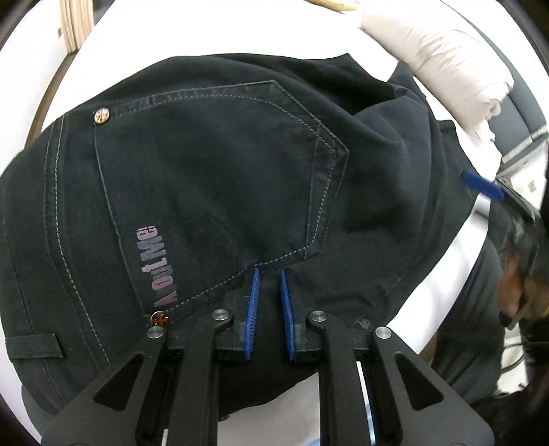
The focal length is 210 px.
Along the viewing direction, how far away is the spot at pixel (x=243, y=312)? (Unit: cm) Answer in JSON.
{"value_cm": 9.1}
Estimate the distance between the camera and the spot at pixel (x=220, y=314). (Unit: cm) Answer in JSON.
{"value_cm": 8.4}
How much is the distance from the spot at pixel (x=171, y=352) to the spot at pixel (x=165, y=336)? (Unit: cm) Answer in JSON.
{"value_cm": 0.7}
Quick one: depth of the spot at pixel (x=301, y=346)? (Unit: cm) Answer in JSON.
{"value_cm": 6.9}
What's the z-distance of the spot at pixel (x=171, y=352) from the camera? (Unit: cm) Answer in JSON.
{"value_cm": 6.5}
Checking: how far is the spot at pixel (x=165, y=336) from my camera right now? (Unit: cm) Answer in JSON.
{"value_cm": 6.9}
